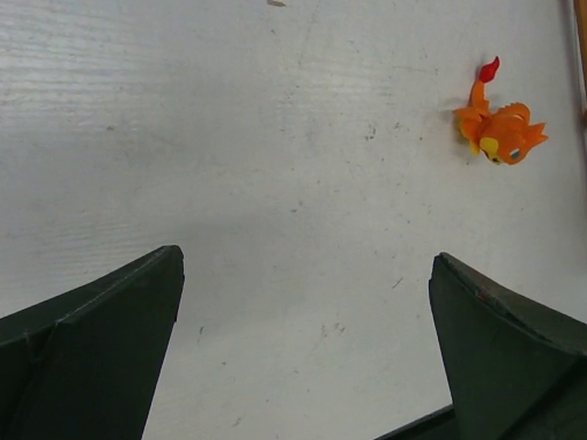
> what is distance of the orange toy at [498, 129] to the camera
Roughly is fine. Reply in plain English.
Approximately 337 mm.
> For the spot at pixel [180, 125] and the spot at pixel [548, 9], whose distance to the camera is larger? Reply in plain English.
That would be the spot at pixel [548, 9].
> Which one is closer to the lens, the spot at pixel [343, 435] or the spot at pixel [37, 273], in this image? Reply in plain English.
It's the spot at pixel [37, 273].
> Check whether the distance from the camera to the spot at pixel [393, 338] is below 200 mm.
no
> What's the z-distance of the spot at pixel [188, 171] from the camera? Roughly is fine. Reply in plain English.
I'd say 270 mm.
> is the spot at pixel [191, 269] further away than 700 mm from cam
no
